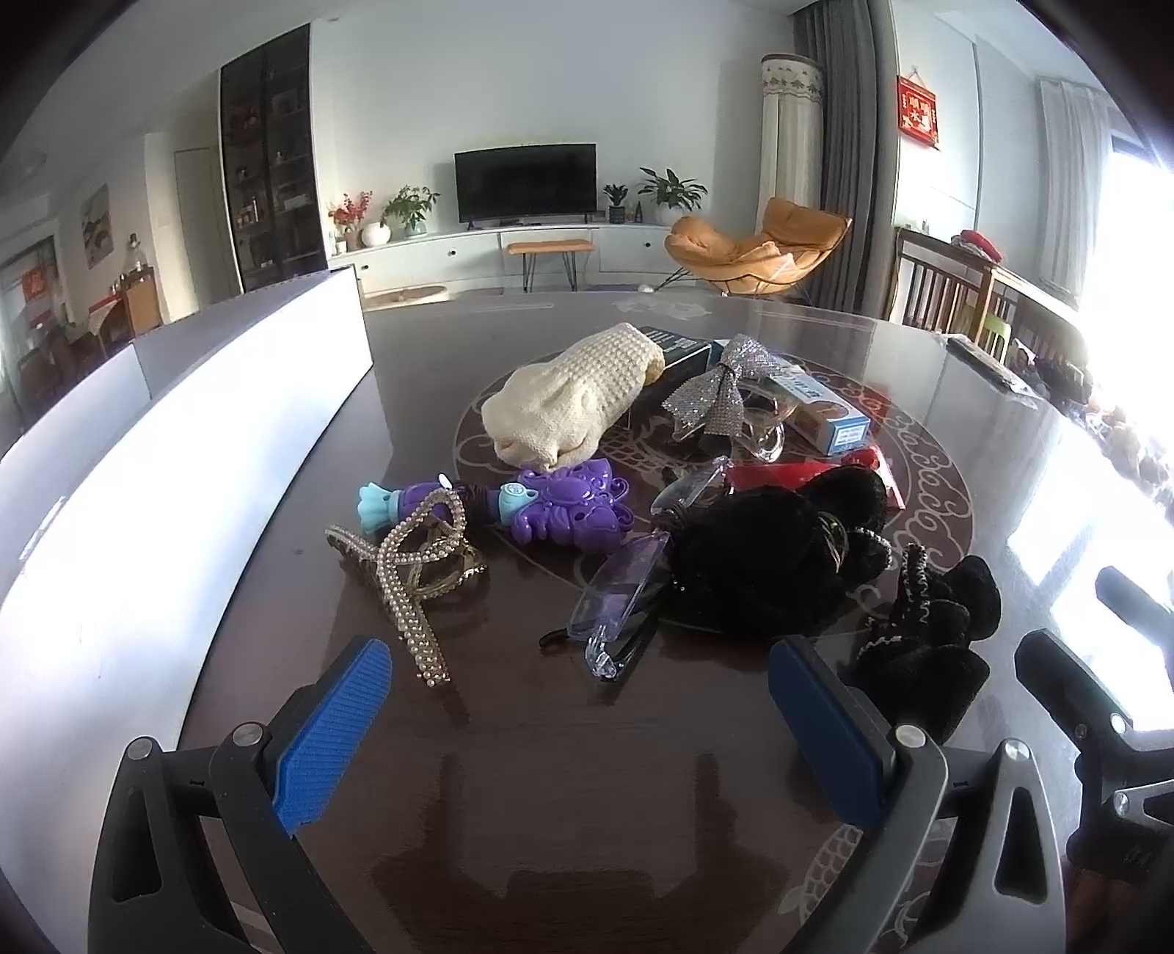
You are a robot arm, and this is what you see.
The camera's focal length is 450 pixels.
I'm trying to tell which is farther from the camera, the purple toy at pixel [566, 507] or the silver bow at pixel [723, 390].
The silver bow.
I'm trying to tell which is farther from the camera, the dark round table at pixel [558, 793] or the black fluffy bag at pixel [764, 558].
The black fluffy bag.
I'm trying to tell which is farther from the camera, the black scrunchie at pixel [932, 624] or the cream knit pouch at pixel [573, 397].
The cream knit pouch.
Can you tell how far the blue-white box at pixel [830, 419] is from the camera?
About 23.9 cm.
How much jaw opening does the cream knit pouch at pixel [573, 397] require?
About 5.3 cm.
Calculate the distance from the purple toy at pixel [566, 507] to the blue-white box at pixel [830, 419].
About 17.3 cm.
